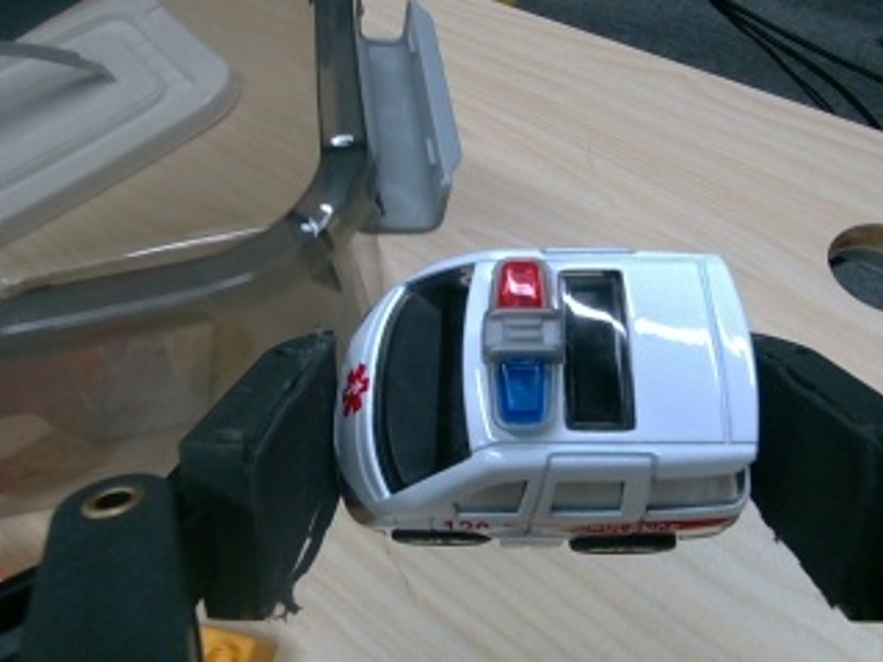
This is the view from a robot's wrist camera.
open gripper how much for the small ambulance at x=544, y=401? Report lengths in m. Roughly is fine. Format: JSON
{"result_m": 0.06}
